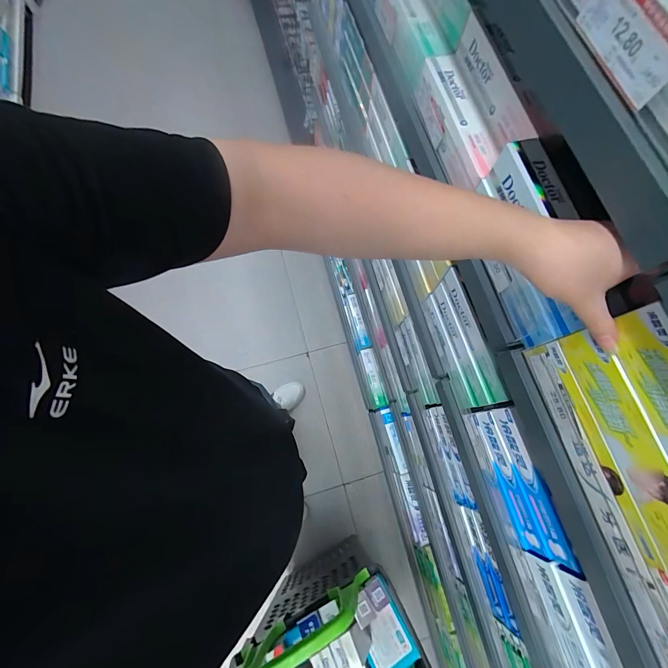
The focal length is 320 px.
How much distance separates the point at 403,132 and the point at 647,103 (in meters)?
0.496

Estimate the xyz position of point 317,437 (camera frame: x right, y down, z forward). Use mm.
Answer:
(-71, 452, 1399)

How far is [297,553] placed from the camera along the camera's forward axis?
3.961 feet

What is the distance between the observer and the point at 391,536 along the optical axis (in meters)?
1.286

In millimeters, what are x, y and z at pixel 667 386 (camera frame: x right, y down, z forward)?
(276, 43, 265)

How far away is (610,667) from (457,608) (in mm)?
629

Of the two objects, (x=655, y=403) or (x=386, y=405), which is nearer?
(x=655, y=403)

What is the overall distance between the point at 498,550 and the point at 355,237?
0.672 m

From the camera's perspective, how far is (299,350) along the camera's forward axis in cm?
148.5

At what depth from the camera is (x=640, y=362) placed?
28.2cm

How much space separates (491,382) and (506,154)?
0.321 metres

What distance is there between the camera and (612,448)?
32.4 centimetres

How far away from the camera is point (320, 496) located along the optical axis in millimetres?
1310

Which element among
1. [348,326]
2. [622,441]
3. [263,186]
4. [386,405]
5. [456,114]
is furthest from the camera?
[348,326]

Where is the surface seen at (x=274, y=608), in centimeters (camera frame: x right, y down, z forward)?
(-16.5, 75.9, 88.5)

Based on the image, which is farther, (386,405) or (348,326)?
(348,326)

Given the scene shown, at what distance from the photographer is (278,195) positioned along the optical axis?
0.279m

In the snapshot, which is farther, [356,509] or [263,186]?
[356,509]

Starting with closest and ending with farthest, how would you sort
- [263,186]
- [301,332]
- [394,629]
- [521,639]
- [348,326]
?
1. [263,186]
2. [521,639]
3. [394,629]
4. [348,326]
5. [301,332]

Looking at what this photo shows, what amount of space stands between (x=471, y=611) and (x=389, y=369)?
0.699 metres

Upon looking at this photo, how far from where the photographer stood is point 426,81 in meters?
0.477

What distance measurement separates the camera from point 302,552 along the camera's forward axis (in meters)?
1.208

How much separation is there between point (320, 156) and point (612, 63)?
0.769ft
